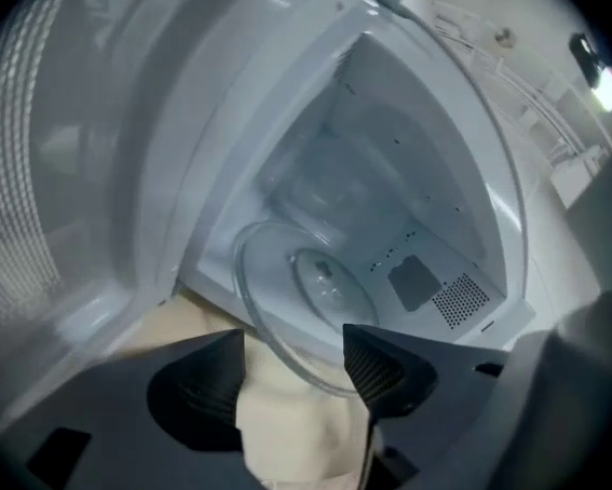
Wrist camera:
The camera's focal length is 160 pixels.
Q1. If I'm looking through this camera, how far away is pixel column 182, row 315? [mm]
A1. approx. 113 mm

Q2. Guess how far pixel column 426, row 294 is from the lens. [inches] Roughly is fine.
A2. approx. 9 in

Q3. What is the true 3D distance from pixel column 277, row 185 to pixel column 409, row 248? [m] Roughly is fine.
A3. approx. 0.30 m

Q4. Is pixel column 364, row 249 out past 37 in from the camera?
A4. nope

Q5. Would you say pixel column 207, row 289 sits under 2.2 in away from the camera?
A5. nope

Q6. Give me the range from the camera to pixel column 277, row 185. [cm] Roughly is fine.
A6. approx. 31 cm

